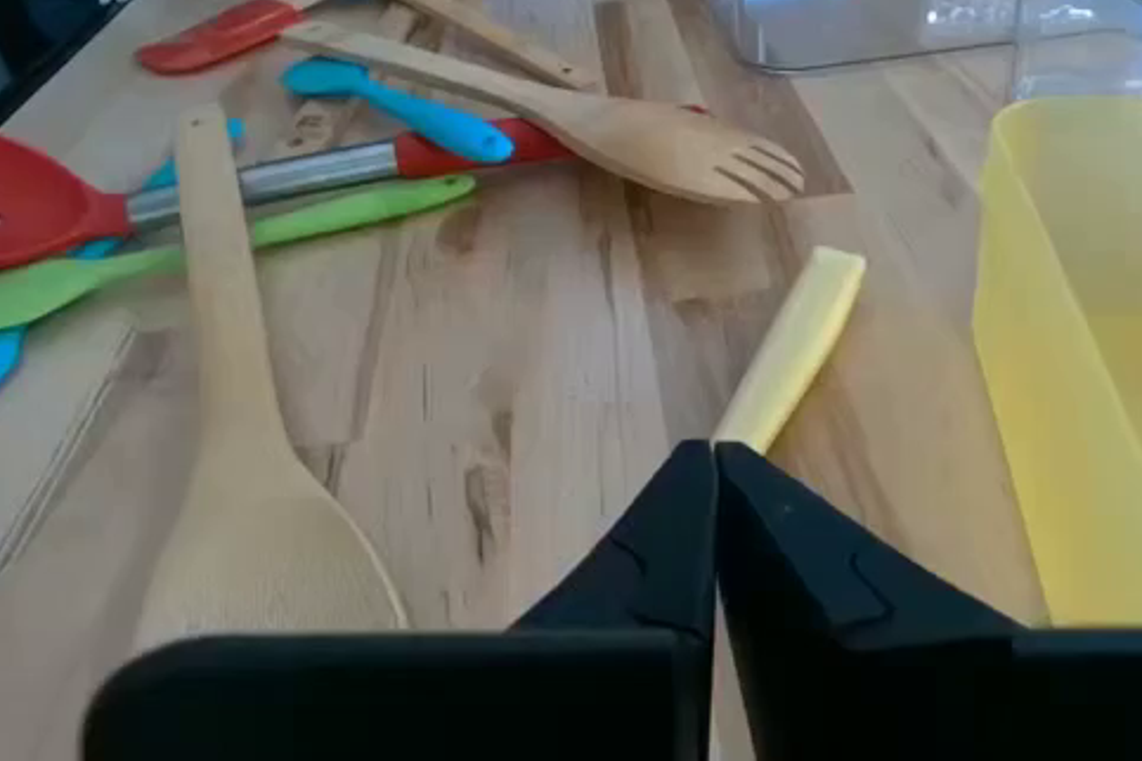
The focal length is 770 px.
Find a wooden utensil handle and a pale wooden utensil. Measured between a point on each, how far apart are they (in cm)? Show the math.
Wooden utensil handle: pixel (237, 384), depth ≈ 23.8 cm
Pale wooden utensil: pixel (663, 145), depth ≈ 27.8 cm
Offset in the image plane ≈ 15.9 cm
Depth offset = 27.8 - 23.8 = 4.0 cm
Total distance = √(offset in the image plane² + depth offset²) = √(15.9² + 4.0²) = 16.4 cm
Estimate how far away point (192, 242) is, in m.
0.27
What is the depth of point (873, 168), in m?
0.31
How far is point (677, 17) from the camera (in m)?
0.44
